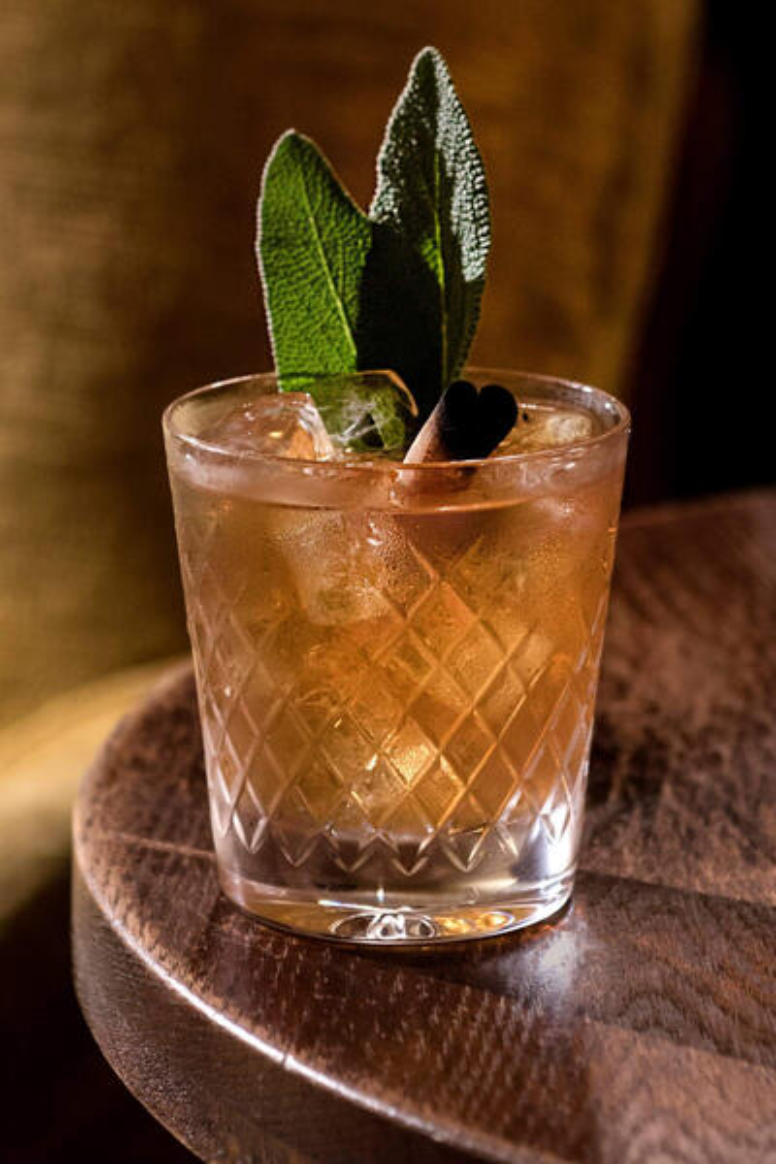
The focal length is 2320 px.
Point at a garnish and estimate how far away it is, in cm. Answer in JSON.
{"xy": [377, 258], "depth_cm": 45.7}
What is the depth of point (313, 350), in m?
0.46
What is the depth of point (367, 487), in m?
0.43
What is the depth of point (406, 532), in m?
0.43
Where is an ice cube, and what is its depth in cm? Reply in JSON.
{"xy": [274, 427], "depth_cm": 45.7}
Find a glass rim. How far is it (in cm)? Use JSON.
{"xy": [387, 462], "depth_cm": 43.8}
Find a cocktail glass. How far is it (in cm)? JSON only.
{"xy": [394, 666], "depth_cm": 44.0}
